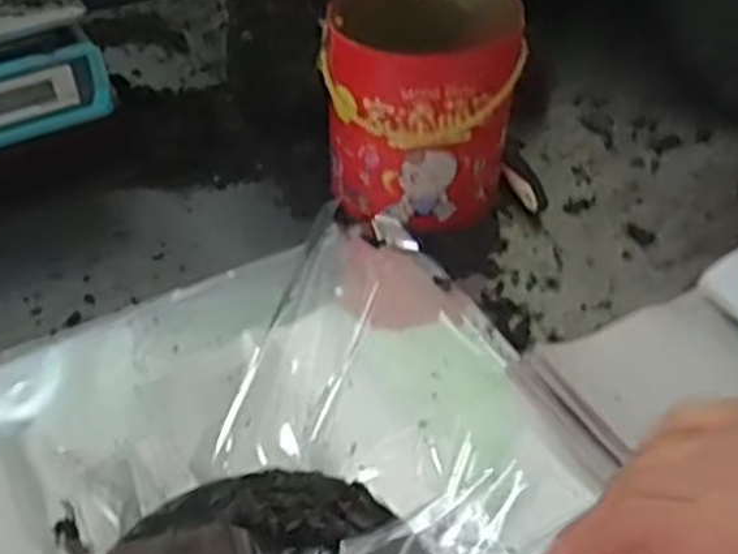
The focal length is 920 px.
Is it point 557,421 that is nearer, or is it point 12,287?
point 557,421

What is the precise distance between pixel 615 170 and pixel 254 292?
400mm

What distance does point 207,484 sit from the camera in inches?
19.94

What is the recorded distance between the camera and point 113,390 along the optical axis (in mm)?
678

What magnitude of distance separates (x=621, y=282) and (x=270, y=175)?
0.347 metres

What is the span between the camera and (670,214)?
0.881 metres

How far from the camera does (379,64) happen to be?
0.758 m

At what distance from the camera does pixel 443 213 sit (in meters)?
0.836

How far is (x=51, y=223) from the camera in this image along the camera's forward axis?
84.8 cm

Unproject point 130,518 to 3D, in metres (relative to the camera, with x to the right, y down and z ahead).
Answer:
(-0.123, 0.124, 0.471)

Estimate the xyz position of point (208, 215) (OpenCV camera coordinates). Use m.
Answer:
(-0.151, -0.057, 0.863)

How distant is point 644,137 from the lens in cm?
97.8

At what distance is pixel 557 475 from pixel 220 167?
461 mm

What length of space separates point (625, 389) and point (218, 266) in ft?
1.171

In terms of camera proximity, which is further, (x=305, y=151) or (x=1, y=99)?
(x=305, y=151)

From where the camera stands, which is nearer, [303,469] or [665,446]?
[665,446]

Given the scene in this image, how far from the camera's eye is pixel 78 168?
2.906 feet

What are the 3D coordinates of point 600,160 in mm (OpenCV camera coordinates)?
(234, -117, 940)

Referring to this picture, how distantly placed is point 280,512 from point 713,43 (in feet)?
2.577

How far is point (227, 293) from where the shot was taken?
0.755 m

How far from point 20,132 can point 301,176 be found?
0.261 m

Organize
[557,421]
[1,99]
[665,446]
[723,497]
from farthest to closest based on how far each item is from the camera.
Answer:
[1,99], [557,421], [665,446], [723,497]

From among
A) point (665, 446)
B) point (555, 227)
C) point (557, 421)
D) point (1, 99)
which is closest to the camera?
point (665, 446)
